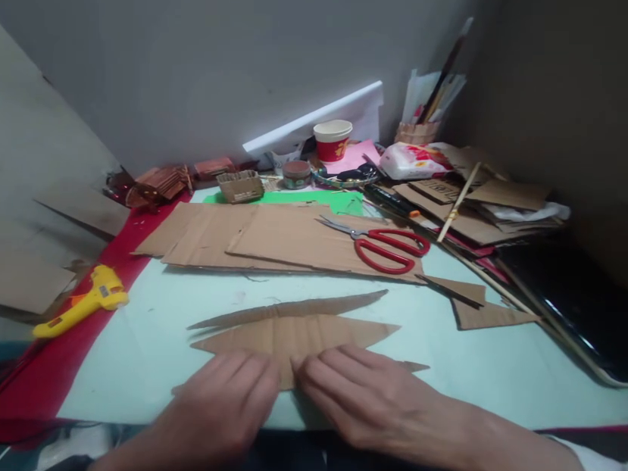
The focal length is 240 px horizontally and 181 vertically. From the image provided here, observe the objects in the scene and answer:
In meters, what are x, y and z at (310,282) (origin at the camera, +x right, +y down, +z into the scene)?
(-0.006, 0.084, 0.319)

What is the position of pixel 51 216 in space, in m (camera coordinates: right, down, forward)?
(-1.334, -0.132, 0.995)

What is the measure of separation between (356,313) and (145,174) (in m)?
0.53

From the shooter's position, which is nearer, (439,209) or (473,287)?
(473,287)

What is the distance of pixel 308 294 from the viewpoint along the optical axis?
0.30 meters

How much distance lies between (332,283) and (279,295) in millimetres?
73

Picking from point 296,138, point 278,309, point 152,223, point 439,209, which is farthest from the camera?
point 296,138

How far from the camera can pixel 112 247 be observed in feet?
1.26

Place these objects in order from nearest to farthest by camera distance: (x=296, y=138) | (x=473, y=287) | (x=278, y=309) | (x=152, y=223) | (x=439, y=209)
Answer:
(x=278, y=309) → (x=473, y=287) → (x=439, y=209) → (x=152, y=223) → (x=296, y=138)

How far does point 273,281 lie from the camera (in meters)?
0.32

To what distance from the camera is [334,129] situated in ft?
1.57

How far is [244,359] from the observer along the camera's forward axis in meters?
0.19

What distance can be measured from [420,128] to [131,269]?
61.4 centimetres

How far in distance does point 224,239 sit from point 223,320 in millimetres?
160

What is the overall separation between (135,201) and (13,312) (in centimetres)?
114.5

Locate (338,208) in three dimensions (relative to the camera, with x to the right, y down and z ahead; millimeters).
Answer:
(41, -65, 441)

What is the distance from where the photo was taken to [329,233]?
369 mm

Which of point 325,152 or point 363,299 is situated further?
point 325,152

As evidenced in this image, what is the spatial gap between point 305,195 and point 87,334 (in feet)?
1.49

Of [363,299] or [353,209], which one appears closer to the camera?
[363,299]

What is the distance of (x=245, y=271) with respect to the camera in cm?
31.7

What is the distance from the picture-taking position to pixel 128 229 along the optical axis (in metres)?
0.42

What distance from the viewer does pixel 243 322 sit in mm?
259
